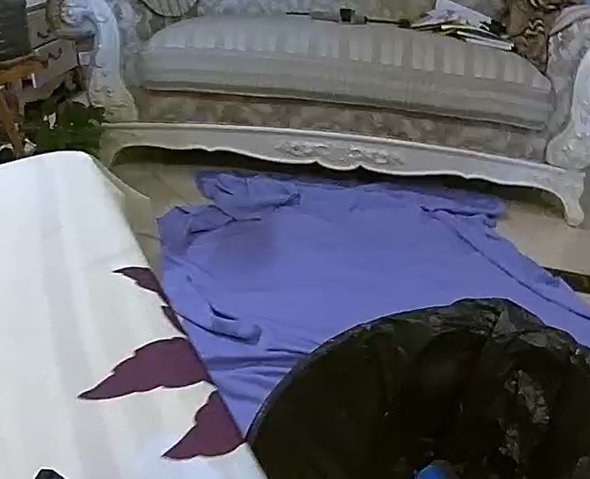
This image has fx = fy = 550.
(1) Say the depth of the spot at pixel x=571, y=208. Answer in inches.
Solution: ~64 in
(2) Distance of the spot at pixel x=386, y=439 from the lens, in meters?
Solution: ~0.36 m
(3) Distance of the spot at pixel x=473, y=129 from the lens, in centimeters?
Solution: ~158 cm
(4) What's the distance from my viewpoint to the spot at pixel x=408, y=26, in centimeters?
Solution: ~181 cm
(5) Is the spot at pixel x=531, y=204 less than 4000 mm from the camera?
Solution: yes
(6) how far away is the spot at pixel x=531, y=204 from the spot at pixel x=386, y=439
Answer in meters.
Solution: ~1.61 m
